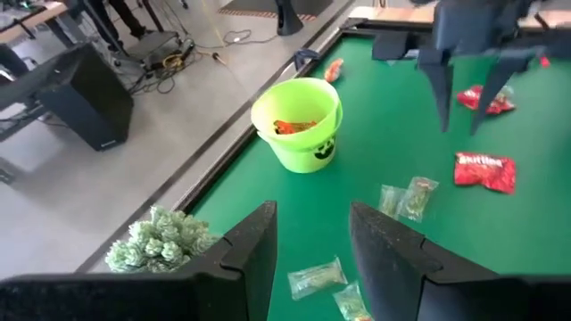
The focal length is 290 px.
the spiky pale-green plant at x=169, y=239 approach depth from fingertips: 0.200 metres
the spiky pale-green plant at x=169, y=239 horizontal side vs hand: left
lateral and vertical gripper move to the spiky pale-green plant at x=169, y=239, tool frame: left 0.154 metres, down 0.150 metres
